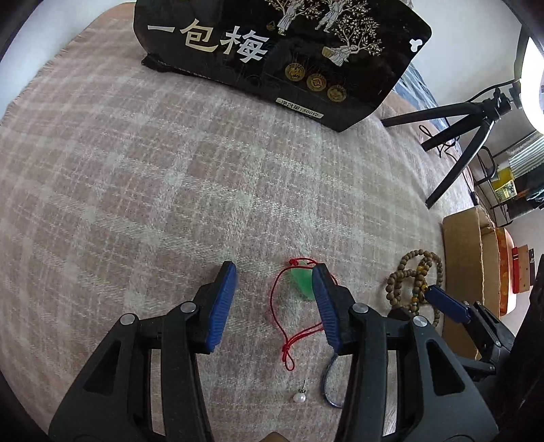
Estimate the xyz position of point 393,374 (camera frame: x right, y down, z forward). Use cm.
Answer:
(11.7, 15.5, 13.2)

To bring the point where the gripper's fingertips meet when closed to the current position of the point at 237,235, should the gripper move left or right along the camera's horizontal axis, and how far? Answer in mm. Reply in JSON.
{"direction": "left", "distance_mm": 22}

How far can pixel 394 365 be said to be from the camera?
136mm

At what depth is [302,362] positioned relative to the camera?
11.5 centimetres

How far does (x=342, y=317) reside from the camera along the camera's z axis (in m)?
0.071

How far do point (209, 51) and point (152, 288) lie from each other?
0.182 metres

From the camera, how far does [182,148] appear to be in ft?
0.435

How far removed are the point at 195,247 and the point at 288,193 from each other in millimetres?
75

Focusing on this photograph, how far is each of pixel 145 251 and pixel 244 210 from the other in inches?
2.68

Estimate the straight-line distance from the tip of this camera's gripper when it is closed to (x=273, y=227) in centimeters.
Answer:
2.7

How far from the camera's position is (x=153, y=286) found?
0.328 ft

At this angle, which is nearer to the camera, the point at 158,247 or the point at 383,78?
the point at 158,247

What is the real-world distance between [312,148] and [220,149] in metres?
0.079

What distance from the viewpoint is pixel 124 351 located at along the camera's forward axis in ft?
0.158

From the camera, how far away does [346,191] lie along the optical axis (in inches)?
6.81

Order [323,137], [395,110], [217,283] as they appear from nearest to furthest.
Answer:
[217,283] → [323,137] → [395,110]

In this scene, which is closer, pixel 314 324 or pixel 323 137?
pixel 314 324

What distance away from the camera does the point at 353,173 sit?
184 millimetres

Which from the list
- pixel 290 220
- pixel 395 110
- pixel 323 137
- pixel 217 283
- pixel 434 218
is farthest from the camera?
pixel 395 110

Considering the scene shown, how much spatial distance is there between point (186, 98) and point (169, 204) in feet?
0.318

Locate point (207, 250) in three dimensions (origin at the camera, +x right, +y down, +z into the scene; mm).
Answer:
(-38, 22, 119)

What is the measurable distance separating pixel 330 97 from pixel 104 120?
19.0 centimetres

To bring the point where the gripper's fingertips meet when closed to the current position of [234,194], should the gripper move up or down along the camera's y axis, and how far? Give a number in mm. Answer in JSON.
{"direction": "up", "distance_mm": 47}

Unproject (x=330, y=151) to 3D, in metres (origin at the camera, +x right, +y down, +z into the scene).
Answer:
(0.053, -0.058, 0.182)

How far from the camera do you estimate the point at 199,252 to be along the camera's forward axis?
117 millimetres

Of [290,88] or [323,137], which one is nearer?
[290,88]

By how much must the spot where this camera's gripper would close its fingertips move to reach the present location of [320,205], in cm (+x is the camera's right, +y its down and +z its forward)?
(3.7, -4.1, 2.7)
